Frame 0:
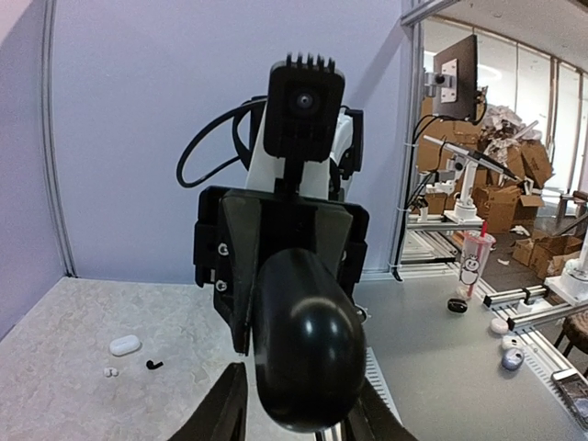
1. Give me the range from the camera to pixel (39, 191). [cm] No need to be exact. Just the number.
69
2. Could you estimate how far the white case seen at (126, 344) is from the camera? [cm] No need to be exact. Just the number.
54
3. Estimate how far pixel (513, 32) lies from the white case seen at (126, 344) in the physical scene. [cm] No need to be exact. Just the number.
526
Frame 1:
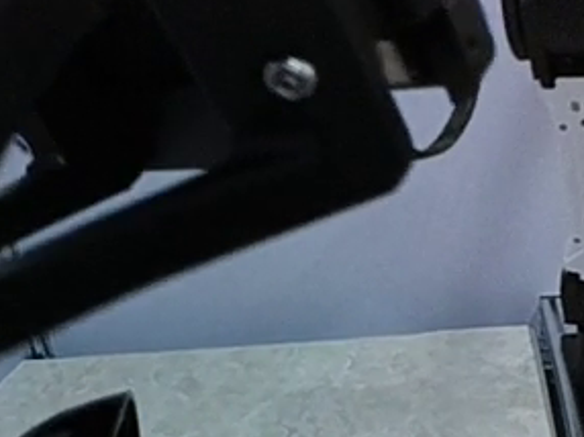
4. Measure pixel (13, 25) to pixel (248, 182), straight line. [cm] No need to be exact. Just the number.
4
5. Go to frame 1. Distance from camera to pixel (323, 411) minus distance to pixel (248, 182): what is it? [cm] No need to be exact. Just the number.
60
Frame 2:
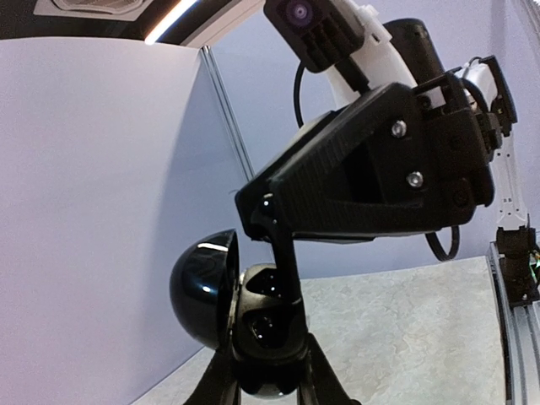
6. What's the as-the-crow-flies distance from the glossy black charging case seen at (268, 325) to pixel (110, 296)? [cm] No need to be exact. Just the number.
65
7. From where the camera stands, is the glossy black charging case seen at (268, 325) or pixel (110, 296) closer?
glossy black charging case seen at (268, 325)
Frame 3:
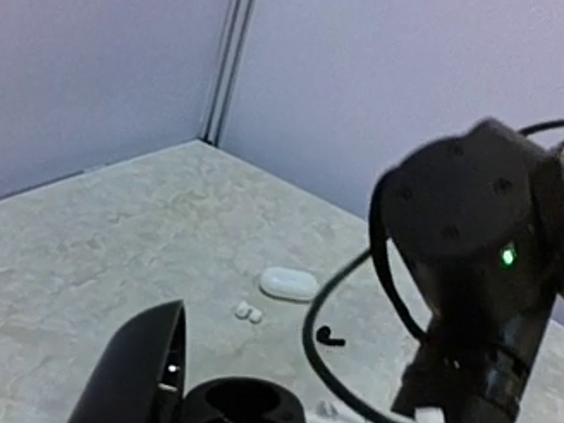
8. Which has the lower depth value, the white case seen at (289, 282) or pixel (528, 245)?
pixel (528, 245)
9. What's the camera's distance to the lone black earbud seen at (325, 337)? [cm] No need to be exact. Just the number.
59
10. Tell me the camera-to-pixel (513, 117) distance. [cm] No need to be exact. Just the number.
80
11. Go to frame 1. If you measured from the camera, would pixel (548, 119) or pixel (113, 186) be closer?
pixel (113, 186)
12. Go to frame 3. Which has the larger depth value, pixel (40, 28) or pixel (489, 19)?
pixel (489, 19)
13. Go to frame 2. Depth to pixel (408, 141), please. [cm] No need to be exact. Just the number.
10
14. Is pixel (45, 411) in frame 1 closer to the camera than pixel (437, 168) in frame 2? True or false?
False.
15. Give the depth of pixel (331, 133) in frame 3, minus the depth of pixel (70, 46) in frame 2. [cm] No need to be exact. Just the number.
38
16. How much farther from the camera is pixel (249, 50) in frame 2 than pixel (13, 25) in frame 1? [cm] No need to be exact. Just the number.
85
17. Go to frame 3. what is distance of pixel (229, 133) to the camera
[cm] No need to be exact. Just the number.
106
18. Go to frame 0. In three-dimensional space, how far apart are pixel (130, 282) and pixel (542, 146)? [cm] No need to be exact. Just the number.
493
